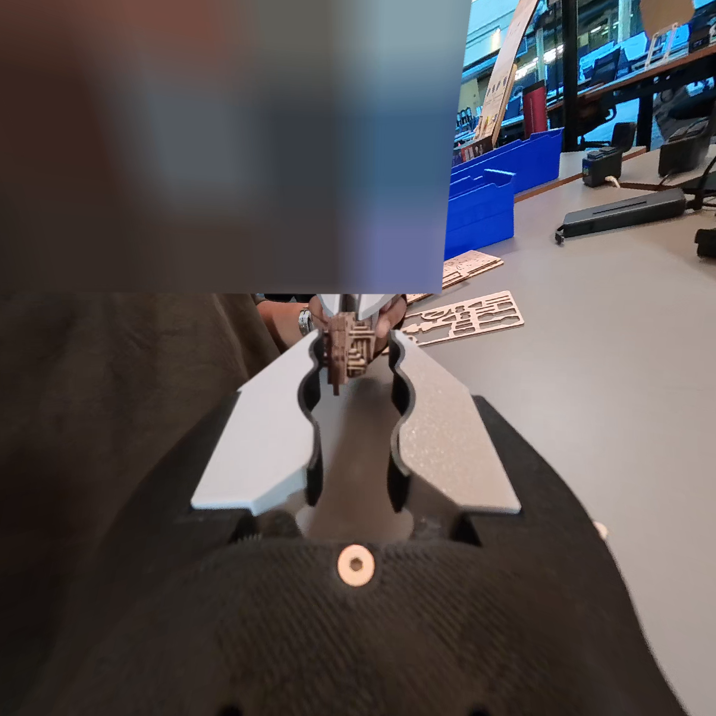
(1) Camera-to-model at (x=348, y=354) range in centimeters?
Solution: 15.2 cm.
(2) Where along the depth axis is the wooden sheet at (x=465, y=317), counting from the camera in centimeters?
Solution: 38.0 cm.
(3) Less than 420 cm from the camera: is that where point (x=653, y=127) is?
Solution: Yes.
(4) Find out if point (x=172, y=708) is farther than 9 cm from the camera
Solution: No.
(5) Where along the depth axis is point (x=21, y=345), counting from the camera in centimeters?
Solution: 14.2 cm.
(6) Is point (x=509, y=426) at a shallower depth than point (x=514, y=408)?
Solution: Yes.
(7) Is point (x=501, y=100) farther from the camera than point (x=677, y=30)?
Solution: No.
